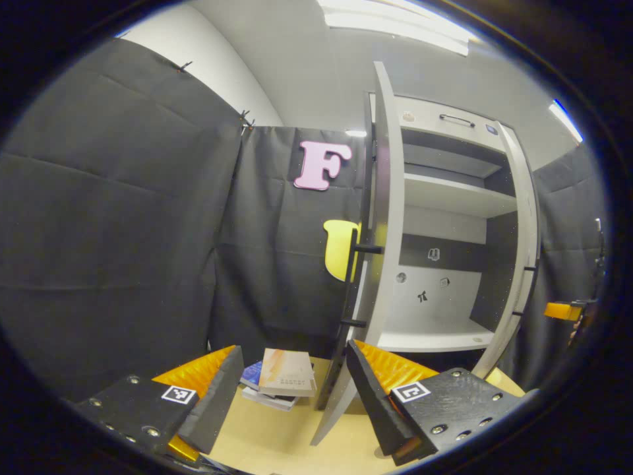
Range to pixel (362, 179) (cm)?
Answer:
108.9 cm.
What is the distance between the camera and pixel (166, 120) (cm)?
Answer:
54.6 cm.
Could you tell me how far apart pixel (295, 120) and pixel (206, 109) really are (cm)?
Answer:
207.8 cm.
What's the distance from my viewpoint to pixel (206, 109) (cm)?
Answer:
75.0 cm.
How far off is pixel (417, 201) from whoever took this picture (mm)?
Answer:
667 mm.
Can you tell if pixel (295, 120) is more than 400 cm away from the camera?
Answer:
No.
